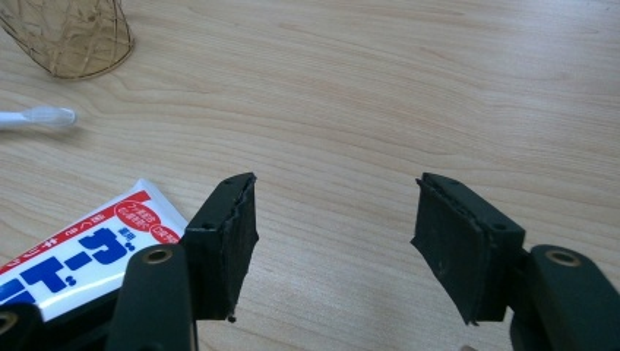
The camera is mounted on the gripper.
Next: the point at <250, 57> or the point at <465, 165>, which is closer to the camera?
The point at <465, 165>
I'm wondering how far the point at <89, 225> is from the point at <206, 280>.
10.3 cm
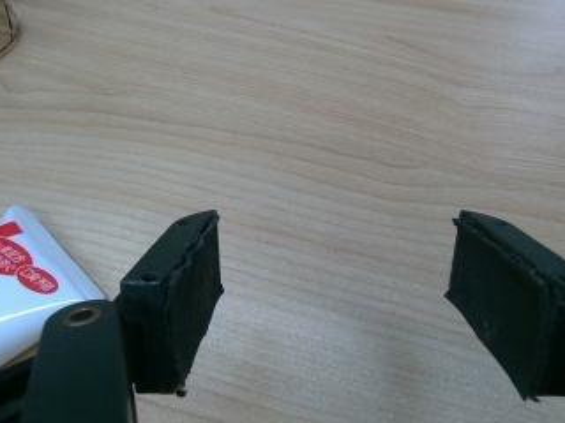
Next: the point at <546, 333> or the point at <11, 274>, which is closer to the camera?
The point at <546, 333>
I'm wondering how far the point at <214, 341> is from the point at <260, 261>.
3.4 cm
